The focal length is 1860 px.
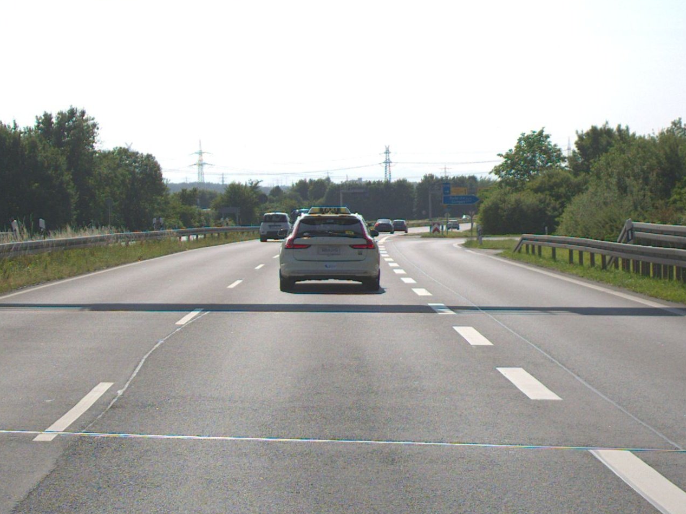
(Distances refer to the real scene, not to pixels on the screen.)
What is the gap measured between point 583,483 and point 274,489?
1799 mm

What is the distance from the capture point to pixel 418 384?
16170mm

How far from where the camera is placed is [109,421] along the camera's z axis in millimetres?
13440

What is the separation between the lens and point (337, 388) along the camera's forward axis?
15.8m

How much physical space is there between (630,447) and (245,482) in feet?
9.83

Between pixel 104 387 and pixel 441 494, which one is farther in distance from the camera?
pixel 104 387

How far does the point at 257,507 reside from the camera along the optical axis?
9426 millimetres

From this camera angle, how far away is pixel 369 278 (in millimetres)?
33361

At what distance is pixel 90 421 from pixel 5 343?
7239mm

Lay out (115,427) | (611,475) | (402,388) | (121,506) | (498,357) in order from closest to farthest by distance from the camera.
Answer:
(121,506) < (611,475) < (115,427) < (402,388) < (498,357)

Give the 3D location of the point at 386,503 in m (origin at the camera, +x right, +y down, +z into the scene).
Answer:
(0.23, 1.27, 9.61)

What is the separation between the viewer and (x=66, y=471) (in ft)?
35.0

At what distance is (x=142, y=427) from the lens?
13.0 m

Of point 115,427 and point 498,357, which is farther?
point 498,357

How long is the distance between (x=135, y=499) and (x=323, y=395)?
5696 mm

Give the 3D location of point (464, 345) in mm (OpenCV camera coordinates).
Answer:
(1365, 984, 20795)

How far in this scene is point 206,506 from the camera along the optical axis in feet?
31.3

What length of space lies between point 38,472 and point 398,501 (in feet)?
7.22

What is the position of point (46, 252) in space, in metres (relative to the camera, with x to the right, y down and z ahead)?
(-6.73, -0.10, 42.18)

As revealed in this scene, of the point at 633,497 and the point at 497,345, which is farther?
the point at 497,345

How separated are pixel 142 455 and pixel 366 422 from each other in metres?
2.37

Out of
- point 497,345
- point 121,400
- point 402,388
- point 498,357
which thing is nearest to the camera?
point 121,400

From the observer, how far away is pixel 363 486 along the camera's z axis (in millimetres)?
10301
